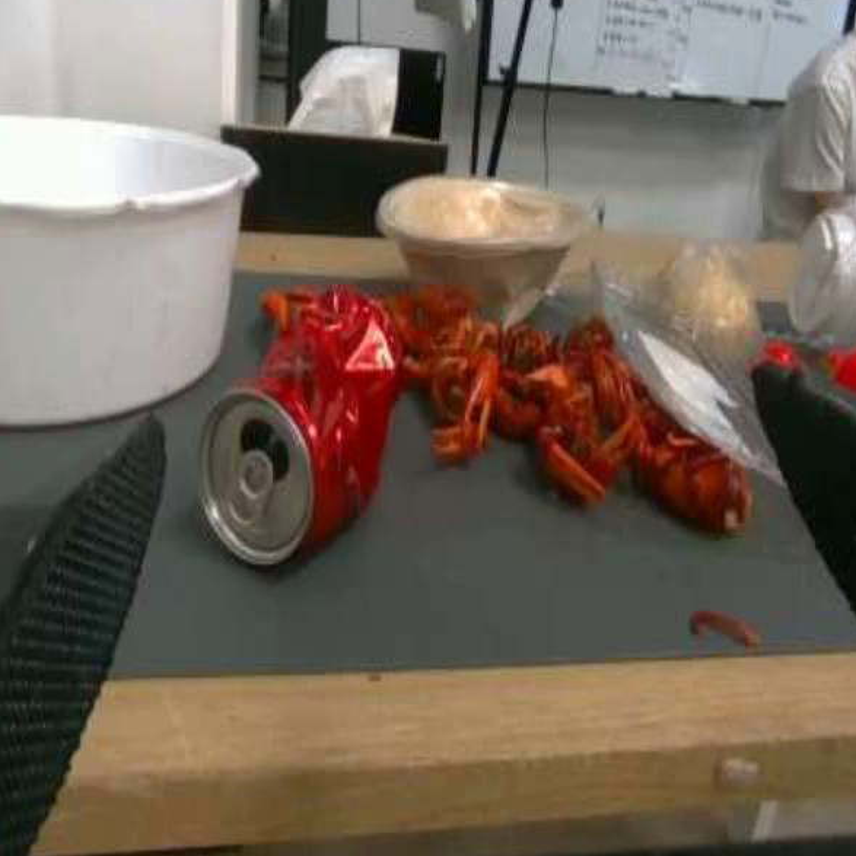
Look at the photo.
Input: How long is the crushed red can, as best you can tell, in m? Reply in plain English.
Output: Best guess, 0.125 m.
